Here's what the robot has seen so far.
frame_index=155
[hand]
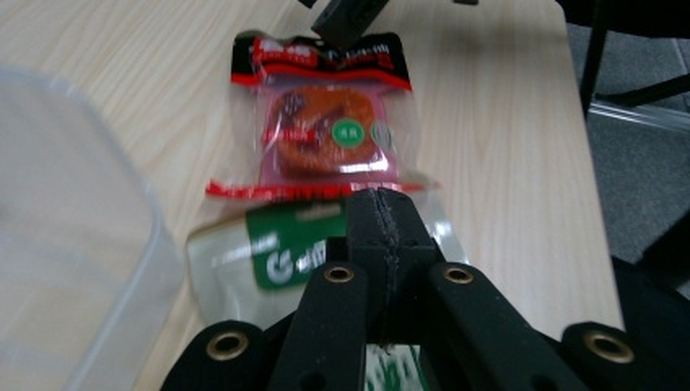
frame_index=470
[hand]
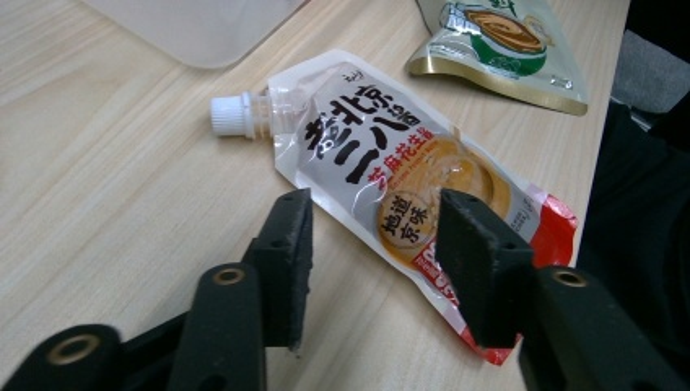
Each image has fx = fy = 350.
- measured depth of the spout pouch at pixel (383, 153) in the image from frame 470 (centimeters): 15.8
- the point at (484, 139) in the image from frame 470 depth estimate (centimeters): 20.1
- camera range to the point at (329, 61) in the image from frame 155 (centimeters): 22.5
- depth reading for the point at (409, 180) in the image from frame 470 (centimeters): 15.5
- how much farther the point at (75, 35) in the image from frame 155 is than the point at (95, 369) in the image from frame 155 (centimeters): 14.7
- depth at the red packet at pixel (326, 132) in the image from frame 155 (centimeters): 18.6
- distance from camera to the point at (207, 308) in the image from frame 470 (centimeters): 6.1
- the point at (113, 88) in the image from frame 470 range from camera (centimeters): 16.8
